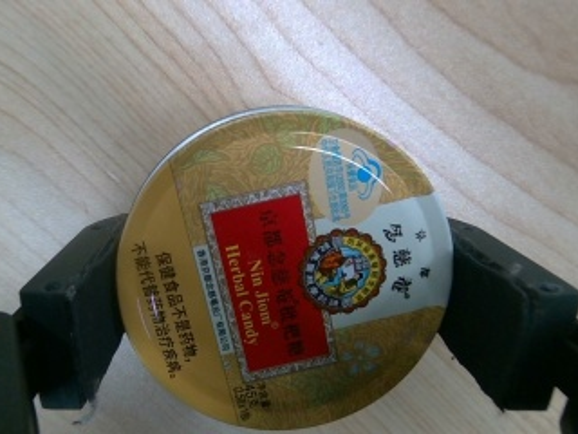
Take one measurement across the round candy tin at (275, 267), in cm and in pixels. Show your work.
Physical size: about 5.9 cm
Endpoints: (118, 267), (450, 267)
Size in pixels = 450 - 118 = 332 px
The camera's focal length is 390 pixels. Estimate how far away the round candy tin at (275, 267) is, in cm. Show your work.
Distance from the camera = focal length * physical size / size in pixels = 390 * 5.9 / 332 = 6.9 cm
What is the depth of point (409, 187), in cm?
6.6
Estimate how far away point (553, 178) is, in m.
0.103
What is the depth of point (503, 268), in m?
0.067
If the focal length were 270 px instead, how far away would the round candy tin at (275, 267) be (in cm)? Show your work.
Distance from the camera = focal length * physical size / size in pixels = 270 * 5.9 / 332 = 4.8 cm
